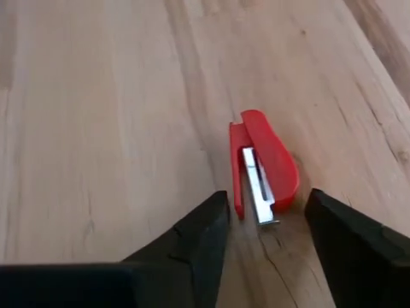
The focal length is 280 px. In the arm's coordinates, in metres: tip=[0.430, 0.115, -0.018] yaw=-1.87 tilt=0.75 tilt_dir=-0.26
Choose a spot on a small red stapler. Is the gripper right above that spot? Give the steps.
Small red stapler: pixel (265, 171)
Spot straight below the gripper: (272, 201)
Gap right in the picture ≈ -0.004 m
Gap up in the picture ≈ 0.005 m
Picture right, in the arm's axes = (cos(yaw), sin(yaw)) = (cos(-1.87), sin(-1.87)) = (-0.295, -0.956)
Picture up, in the arm's axes = (-sin(yaw), cos(yaw)) = (0.956, -0.295)
Move = gap right * picture right + gap up * picture up = -0.004 * (-0.295, -0.956) + 0.005 * (0.956, -0.295) = (0.006, 0.002) m
Target = tip + move = (0.430, 0.115) + (0.006, 0.002) = (0.436, 0.117) m
Distance to move = sqrt(0.006^2 + 0.002^2) = 0.006 m
Lined up (within 0.02 m)? 0.006 < 0.02, so yes
